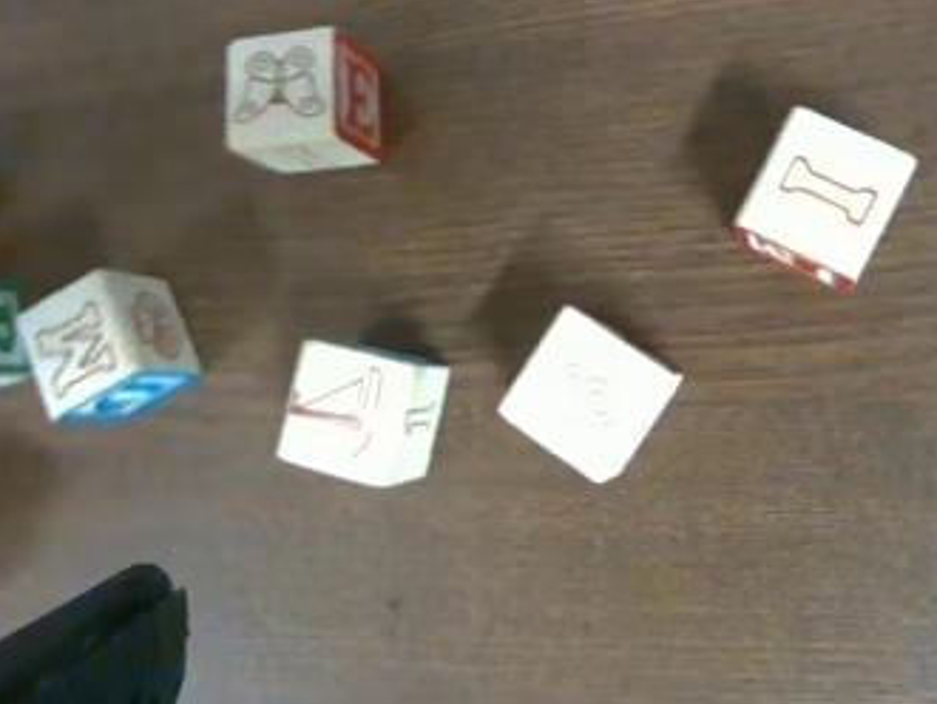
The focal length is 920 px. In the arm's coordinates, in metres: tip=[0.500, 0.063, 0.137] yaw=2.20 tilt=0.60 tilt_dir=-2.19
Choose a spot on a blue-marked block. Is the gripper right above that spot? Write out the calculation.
Blue-marked block: at (146, 387)
Where the gripper would land: (696, 494)
Offset right in the picture ≈ -0.151 m
Offset up in the picture ≈ 0.026 m
Picture right, in the arm's axes = (cos(yaw), sin(yaw)) = (cos(2.20), sin(2.20)) = (-0.589, 0.808)
Picture up, in the arm's axes = (-sin(yaw), cos(yaw)) = (-0.808, -0.589)
Move = offset right × picture right + offset up × picture up = -0.151 × (-0.589, 0.808) + 0.026 × (-0.808, -0.589) = (0.068, -0.137) m
Goal = tip + move = (0.500, 0.063) + (0.068, -0.137) = (0.568, -0.074) m
Distance to move = √(0.068² + (-0.137)²) = 0.153 m
Lined up (within 0.02 m)? 0.153 ≥ 0.02, so no
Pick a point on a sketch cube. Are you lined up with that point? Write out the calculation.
Sketch cube: at (305, 80)
Where the gripper would land: (696, 494)
Offset right in the picture ≈ -0.097 m
Offset up in the picture ≈ 0.104 m
Picture right, in the arm's axes = (cos(yaw), sin(yaw)) = (cos(2.20), sin(2.20)) = (-0.589, 0.808)
Picture up, in the arm's axes = (-sin(yaw), cos(yaw)) = (-0.808, -0.589)
Move = offset right × picture right + offset up × picture up = -0.097 × (-0.589, 0.808) + 0.104 × (-0.808, -0.589) = (-0.027, -0.140) m
Goal = tip + move = (0.500, 0.063) + (-0.027, -0.140) = (0.473, -0.077) m
Distance to move = √((-0.027)² + (-0.140)²) = 0.143 m
Lined up (within 0.02 m)? 0.143 ≥ 0.02, so no
